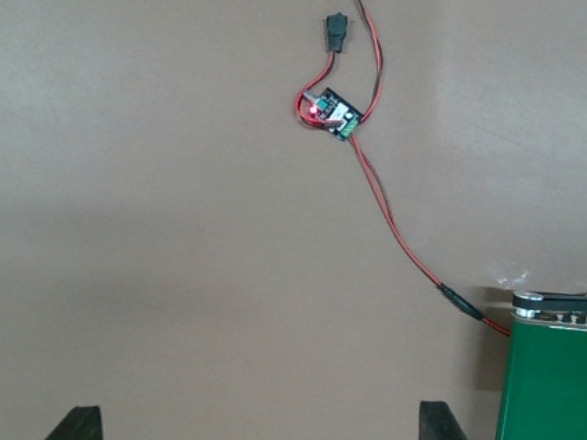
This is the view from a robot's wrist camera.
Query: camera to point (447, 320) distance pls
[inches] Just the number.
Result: 23.3
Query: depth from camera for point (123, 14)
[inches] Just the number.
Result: 22.1
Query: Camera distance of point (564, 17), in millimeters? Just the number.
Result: 550
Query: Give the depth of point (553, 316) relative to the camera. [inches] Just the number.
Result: 20.8
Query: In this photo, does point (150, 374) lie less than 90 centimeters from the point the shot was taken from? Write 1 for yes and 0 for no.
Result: 1
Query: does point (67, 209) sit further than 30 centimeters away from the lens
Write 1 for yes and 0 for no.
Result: 1
